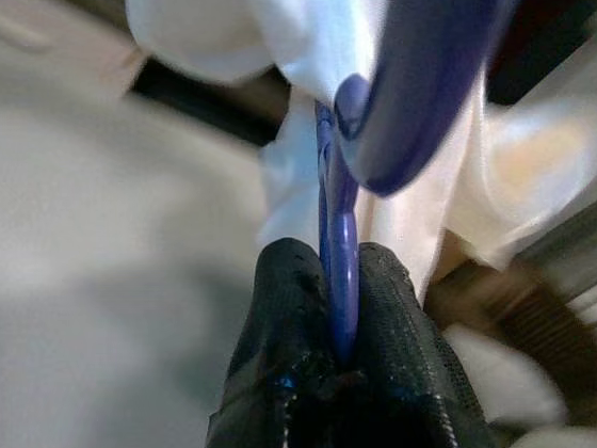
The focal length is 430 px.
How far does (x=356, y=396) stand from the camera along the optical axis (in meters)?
0.06

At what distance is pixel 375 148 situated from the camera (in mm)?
58

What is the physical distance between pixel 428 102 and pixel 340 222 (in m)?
0.03

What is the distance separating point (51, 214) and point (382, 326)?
1.095 ft

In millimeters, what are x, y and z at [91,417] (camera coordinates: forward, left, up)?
(251, 122, -114)

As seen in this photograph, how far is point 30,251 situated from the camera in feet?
0.97

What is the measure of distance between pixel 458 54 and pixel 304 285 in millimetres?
42

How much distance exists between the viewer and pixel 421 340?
0.207 ft

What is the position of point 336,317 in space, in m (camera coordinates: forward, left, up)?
(0.067, -0.006, -0.015)

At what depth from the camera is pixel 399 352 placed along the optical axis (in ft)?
0.20

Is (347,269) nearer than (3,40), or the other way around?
(347,269)

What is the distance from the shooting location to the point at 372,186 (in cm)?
6.2

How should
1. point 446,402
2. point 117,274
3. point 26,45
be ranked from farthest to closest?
1. point 26,45
2. point 117,274
3. point 446,402

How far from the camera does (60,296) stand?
0.29 metres

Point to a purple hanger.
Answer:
[419,94]

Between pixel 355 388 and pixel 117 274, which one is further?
pixel 117 274

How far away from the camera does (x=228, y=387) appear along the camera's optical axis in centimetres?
6.2
